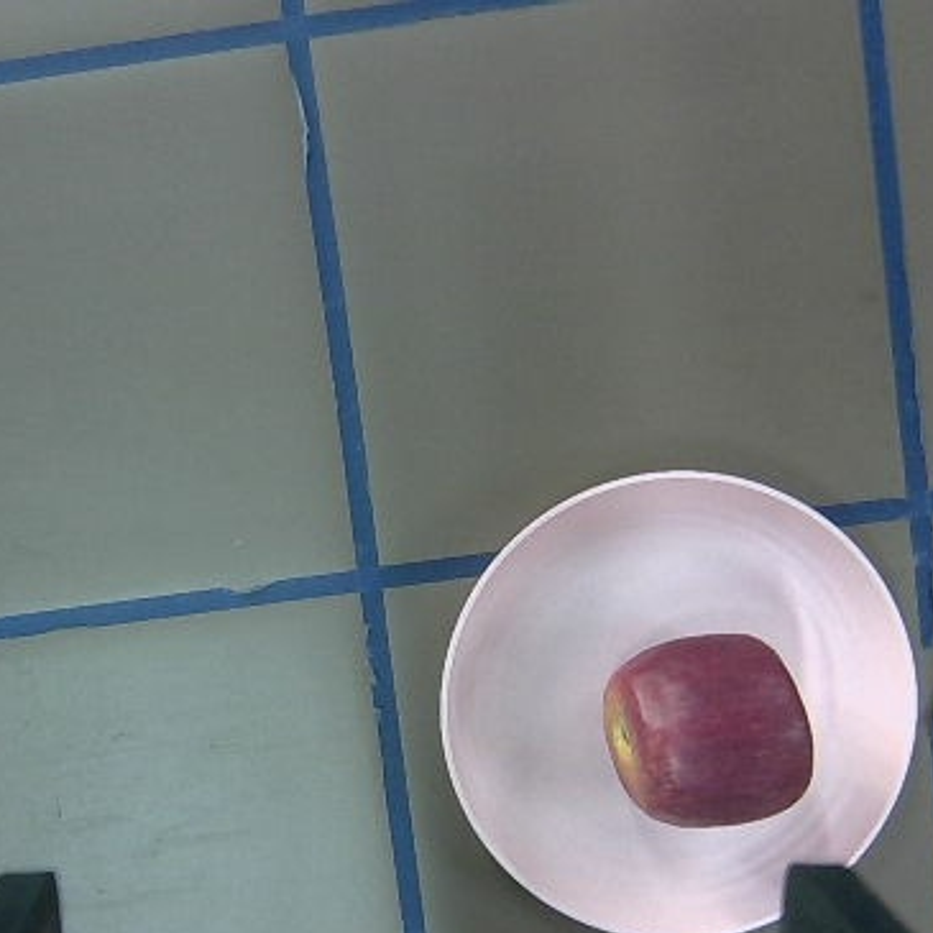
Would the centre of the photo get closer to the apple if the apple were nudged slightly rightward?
no
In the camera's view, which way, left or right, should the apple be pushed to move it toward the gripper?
left
